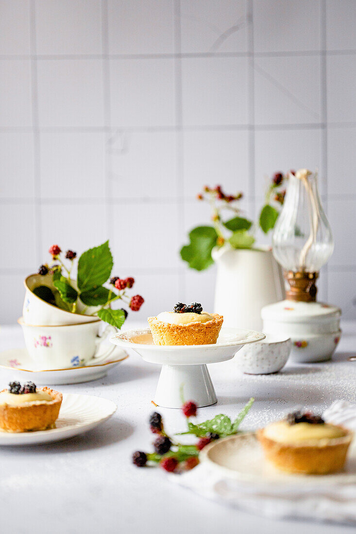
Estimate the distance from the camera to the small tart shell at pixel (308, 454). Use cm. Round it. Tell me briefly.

Close to 67 cm.

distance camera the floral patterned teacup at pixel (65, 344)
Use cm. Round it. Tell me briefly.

I'd say 102 cm.

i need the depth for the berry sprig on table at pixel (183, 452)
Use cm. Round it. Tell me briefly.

It's roughly 73 cm from the lens.

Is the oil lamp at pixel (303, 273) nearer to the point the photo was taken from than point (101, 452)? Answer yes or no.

no

